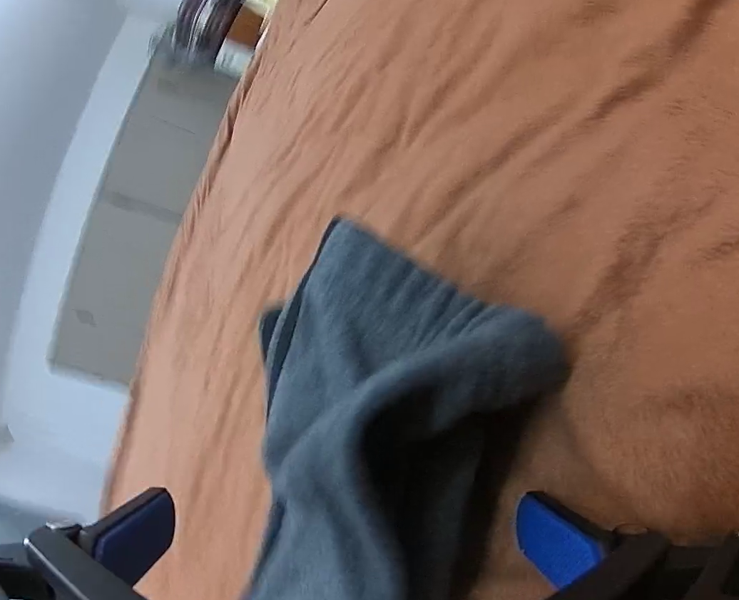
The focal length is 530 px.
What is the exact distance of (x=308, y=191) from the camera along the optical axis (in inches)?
20.70

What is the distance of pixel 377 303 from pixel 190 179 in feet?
12.294

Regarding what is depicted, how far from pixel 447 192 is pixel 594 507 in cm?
18.6

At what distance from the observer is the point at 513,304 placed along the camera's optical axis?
0.211 m

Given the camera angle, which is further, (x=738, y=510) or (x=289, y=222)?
(x=289, y=222)

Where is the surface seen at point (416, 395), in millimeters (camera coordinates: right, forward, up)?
(13, 149, -27)

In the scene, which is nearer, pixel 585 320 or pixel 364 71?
pixel 585 320

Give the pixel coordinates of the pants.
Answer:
[398, 402]

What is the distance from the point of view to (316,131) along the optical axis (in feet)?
1.898

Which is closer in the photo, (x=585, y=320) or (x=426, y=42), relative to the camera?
(x=585, y=320)

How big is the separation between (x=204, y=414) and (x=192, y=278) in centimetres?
52.1

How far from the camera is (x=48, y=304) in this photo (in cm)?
344.7

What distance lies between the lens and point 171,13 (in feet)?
10.072

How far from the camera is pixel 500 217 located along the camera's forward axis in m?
0.237

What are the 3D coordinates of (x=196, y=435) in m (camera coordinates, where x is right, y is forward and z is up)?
(-0.221, 0.650, -0.169)

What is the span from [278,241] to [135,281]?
11.264 feet

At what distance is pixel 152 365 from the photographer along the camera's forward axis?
51.98 inches

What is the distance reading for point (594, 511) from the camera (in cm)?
14.4
